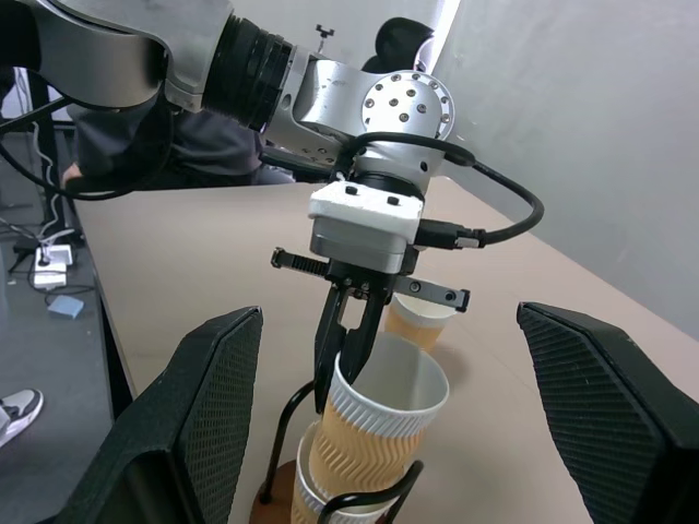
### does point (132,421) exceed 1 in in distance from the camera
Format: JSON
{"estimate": true}

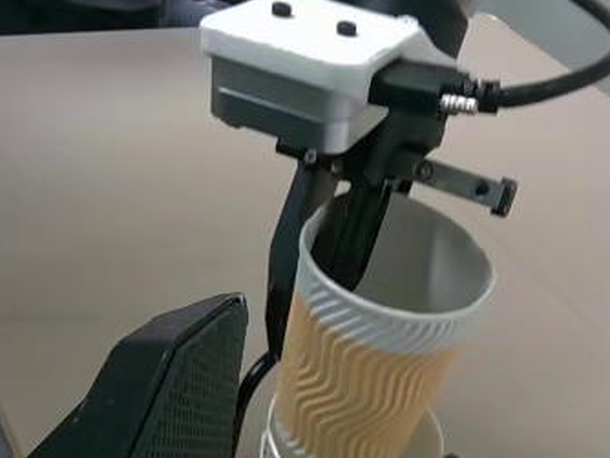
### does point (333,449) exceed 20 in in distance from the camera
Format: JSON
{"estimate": false}

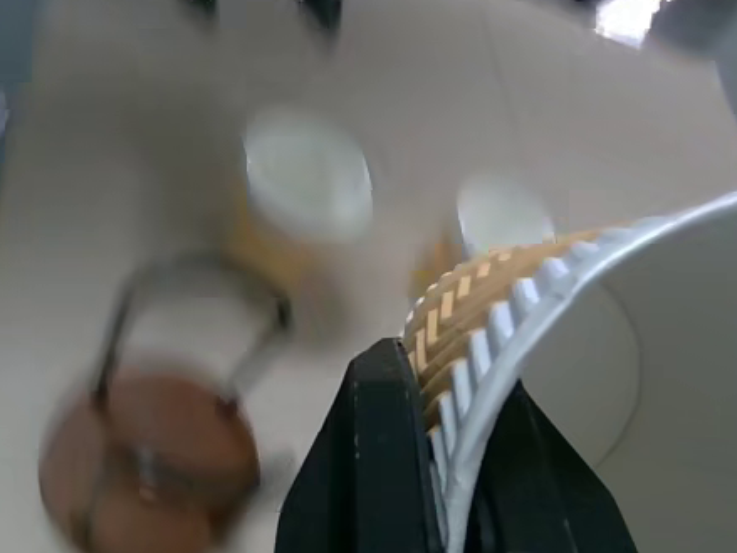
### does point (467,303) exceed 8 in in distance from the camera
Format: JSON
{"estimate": false}

